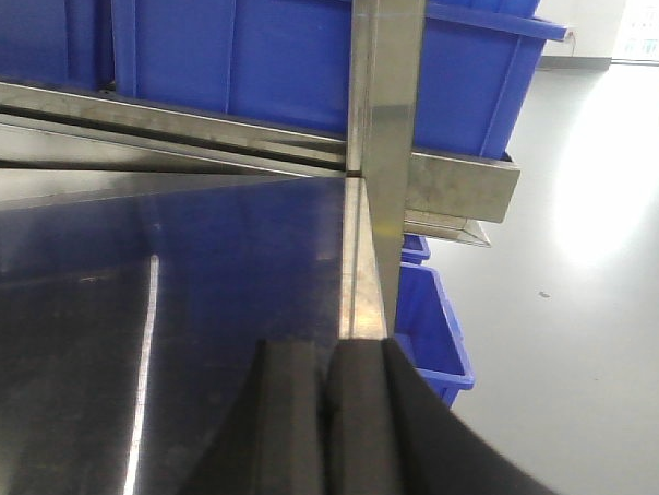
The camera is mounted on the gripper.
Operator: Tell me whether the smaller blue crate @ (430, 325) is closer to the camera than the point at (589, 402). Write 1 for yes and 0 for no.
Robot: 1
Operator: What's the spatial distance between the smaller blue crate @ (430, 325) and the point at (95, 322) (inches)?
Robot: about 37.2 inches
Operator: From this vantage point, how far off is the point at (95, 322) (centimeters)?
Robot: about 33.0 centimeters
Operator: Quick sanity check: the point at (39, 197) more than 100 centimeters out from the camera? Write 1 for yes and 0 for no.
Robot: 0
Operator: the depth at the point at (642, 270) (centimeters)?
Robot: about 222.0 centimeters
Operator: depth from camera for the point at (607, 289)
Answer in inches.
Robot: about 81.1 inches
